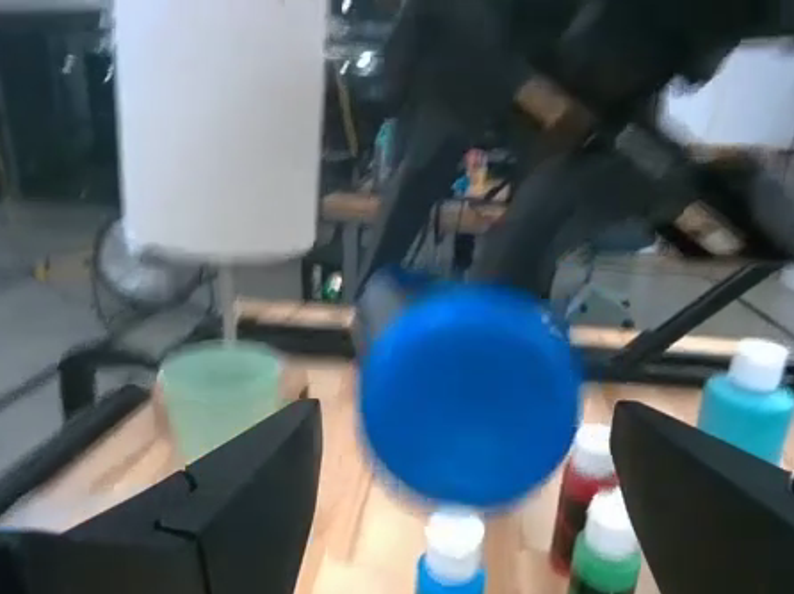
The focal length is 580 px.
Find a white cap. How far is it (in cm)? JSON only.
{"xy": [757, 365], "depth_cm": 33.9}
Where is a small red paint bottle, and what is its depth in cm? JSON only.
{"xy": [588, 477], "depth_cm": 35.7}
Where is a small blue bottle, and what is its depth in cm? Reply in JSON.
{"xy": [745, 402], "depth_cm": 33.5}
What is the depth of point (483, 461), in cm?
8.2
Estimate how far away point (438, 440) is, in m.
0.083
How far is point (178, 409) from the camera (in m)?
0.380
